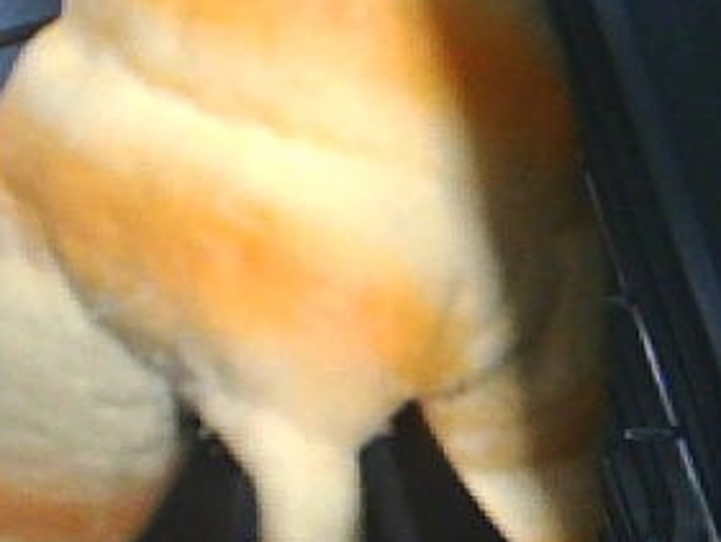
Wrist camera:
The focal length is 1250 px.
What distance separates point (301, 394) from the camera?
0.104 metres.

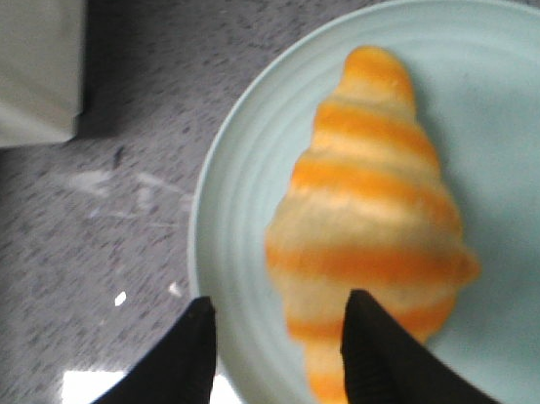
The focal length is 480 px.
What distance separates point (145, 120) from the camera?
0.247 metres.

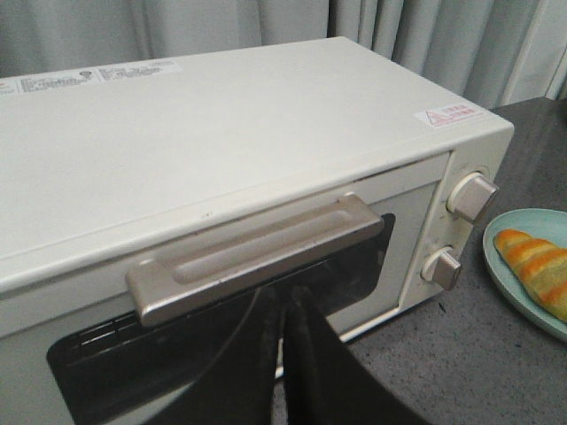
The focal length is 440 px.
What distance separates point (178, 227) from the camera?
0.198 metres.

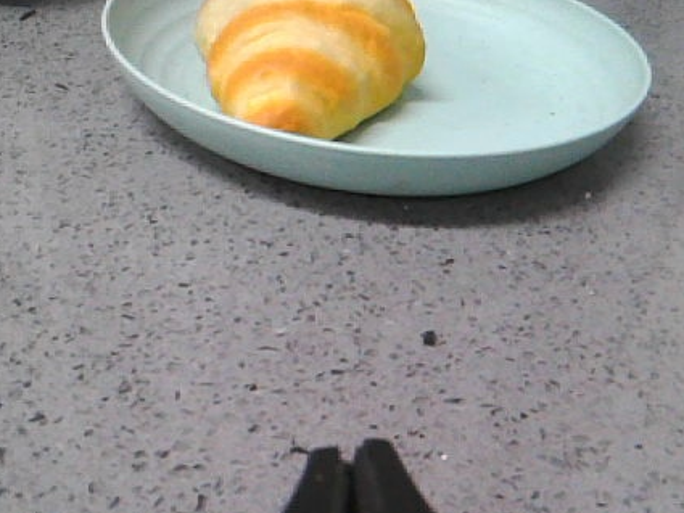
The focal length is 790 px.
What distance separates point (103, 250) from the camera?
0.217 metres.

